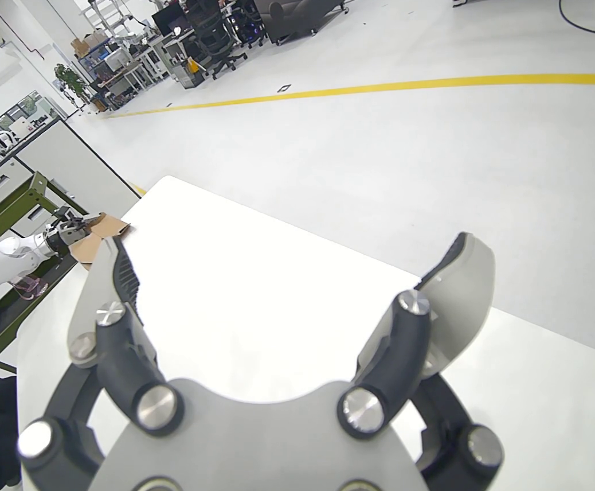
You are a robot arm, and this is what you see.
[request] How far is the point at <149, 200> from where the picture was taken? Report lengths in cm. Leave out the unit.
[reply] 74
[request] From where this photo was taken, how far away is the point at <98, 489>? Report lengths in cm. Leave out the unit.
[reply] 4
[request] Tell me by how much the point at <310, 91> is farther from the camera than the point at <509, 162>. Report lengths in cm. Leave out the unit.
[reply] 114
[request] So how far away from us is the point at <532, 63> in this picture? Report lengths in cm. Leave out the unit.
[reply] 137
[request] Depth to the point at <231, 139>, please. Report lengths in cm. Leave out the unit.
[reply] 222
